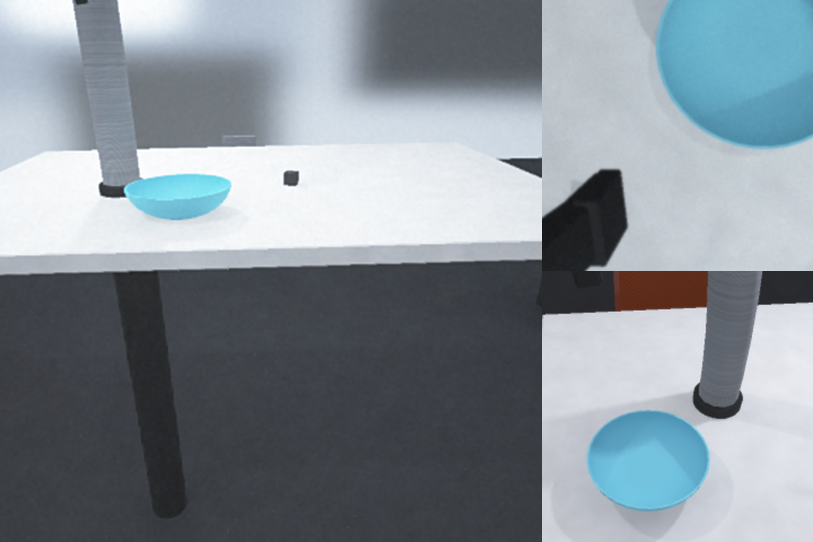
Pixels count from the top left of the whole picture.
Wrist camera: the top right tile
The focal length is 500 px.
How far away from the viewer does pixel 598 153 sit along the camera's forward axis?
21.40 inches

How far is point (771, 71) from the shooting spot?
448mm

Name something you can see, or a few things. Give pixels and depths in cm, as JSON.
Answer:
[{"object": "bowl", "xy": [760, 51], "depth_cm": 44.1}]

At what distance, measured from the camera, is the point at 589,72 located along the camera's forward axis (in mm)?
496

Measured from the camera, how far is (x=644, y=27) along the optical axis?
46.0 centimetres

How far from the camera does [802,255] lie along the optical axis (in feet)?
1.823

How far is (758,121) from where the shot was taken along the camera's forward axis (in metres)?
0.457

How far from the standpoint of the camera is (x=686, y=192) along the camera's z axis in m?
0.545
